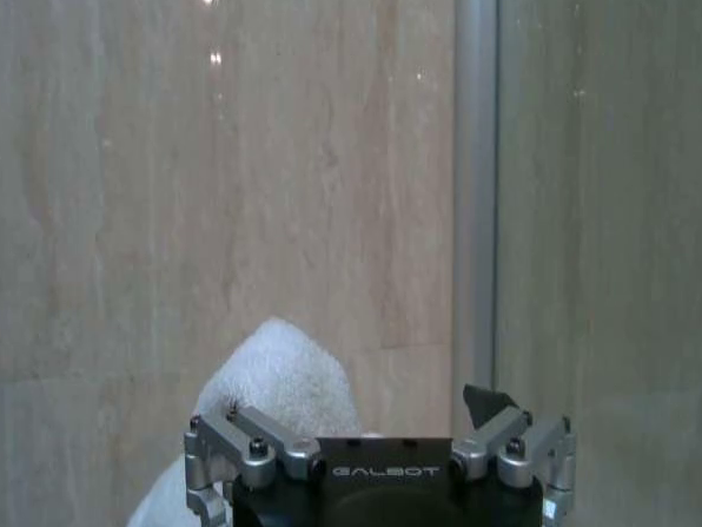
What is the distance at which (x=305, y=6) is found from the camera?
0.37 meters

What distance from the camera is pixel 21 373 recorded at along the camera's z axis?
0.32 m

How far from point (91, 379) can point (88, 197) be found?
4.63 inches

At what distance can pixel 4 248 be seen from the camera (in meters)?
0.32

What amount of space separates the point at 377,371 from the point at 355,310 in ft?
0.18

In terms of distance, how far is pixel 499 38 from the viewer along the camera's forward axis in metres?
0.37

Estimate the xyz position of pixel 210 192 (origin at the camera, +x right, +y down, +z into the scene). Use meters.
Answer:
(-0.129, -0.049, 0.353)

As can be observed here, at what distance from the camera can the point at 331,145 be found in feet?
1.24

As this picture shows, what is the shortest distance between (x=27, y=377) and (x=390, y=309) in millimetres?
322

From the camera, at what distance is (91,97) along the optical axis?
0.33 m

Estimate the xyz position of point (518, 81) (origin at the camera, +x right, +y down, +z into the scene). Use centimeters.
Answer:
(15.9, -12.9, 36.1)

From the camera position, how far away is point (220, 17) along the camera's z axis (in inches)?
13.95

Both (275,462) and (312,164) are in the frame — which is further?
(312,164)

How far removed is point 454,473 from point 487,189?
29.9 centimetres

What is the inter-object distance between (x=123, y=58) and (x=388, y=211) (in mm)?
262

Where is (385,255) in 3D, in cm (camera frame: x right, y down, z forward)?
(3.6, -0.6, 39.1)

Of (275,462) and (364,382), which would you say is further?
(364,382)

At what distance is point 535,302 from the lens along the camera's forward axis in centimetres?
35.5

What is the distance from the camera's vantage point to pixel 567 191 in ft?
1.07

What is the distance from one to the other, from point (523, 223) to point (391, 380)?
0.17 m

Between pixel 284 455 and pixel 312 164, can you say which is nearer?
pixel 284 455
